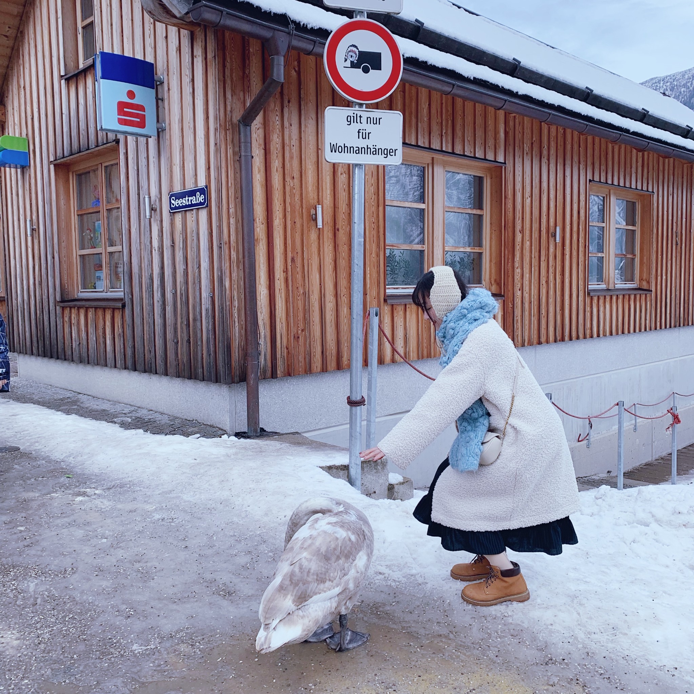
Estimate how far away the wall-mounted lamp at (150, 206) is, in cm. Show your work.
Edges: (148, 195), (150, 218)
Physical span ≈ 22.8 cm
Span in pixels = √((150 - 148)² + (218 - 195)²) = 23 px
Focal length ≈ 670 px
Distance = focal length × physical span / span in pixels = 670 × 22.8 / 23 = 664.2 cm
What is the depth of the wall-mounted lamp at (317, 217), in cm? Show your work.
Edges: (317, 204), (318, 228)
Physical span ≈ 22.7 cm
Span in pixels = √((318 - 317)² + (228 - 204)²) = 24 px
Distance = focal length × physical span / span in pixels = 670 × 22.7 / 24 = 633.7 cm
